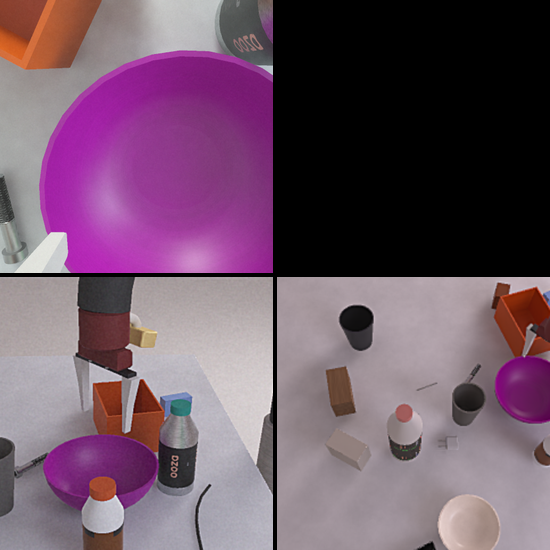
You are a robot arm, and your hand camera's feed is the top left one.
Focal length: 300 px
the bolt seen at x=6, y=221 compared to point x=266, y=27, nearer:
point x=266, y=27
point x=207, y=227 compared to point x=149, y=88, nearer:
point x=149, y=88
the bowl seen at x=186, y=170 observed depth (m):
0.226
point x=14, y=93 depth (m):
0.222
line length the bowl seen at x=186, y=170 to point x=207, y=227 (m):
0.048
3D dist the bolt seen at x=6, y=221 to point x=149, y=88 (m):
0.148
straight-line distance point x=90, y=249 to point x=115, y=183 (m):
0.050
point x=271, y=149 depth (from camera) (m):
0.199
